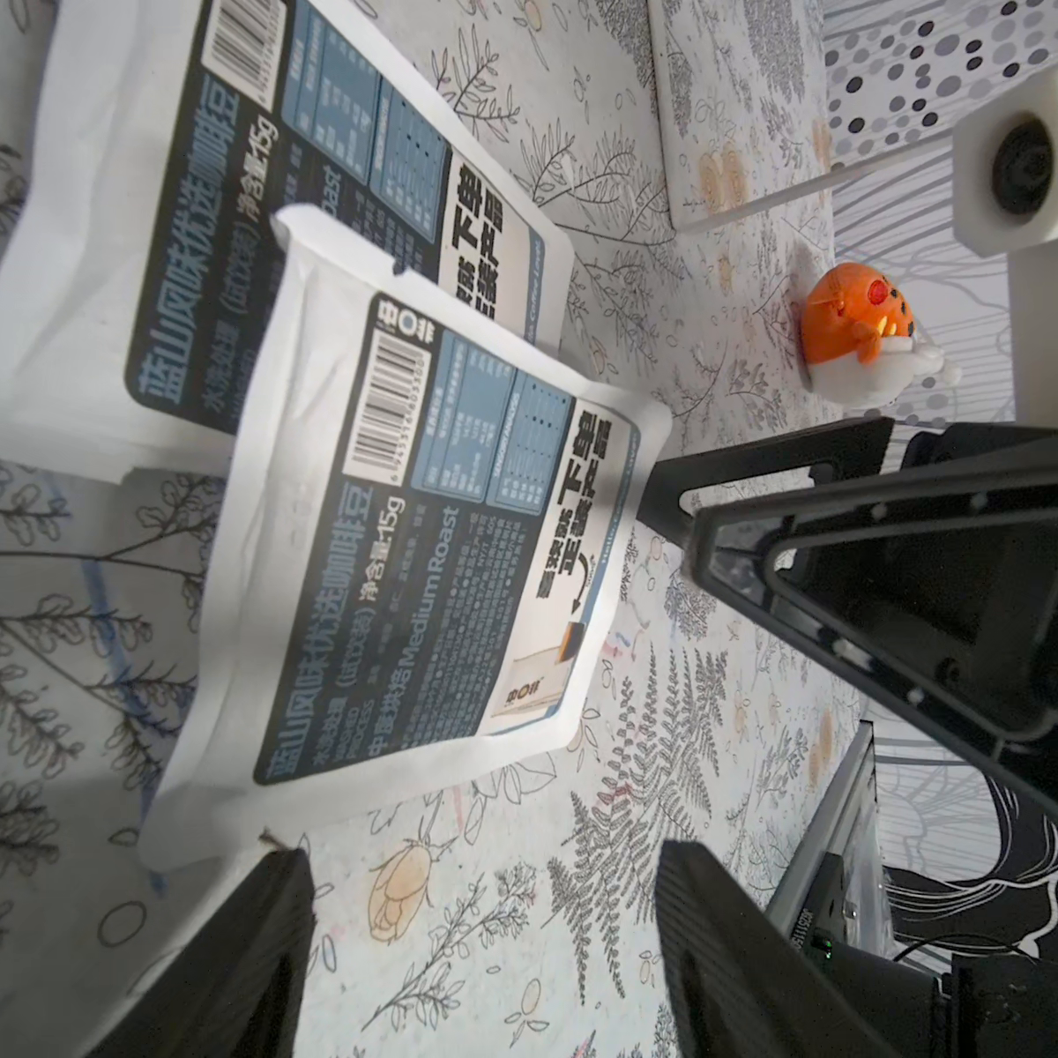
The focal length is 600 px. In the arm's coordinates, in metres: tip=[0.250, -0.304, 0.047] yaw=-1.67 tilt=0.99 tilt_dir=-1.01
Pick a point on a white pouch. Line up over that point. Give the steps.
White pouch: pixel (439, 472)
Spot straight below the gripper: (341, 815)
Gap right in the picture ≈ 0.001 m
Gap up in the picture ≈ 0.061 m
Picture right, in the arm's axes = (cos(yaw), sin(yaw)) = (cos(-1.67), sin(-1.67)) = (-0.099, -0.995)
Picture up, in the arm's axes = (-sin(yaw), cos(yaw)) = (0.995, -0.099)
Move = gap right × picture right + gap up × picture up = 0.001 × (-0.099, -0.995) + 0.061 × (0.995, -0.099) = (0.061, -0.007) m
Target = tip + move = (0.250, -0.304) + (0.061, -0.007) = (0.311, -0.311) m
Distance to move = √(0.061² + (-0.007)²) = 0.061 m
Lined up before moving (within 0.02 m)? 0.061 ≥ 0.02, so no
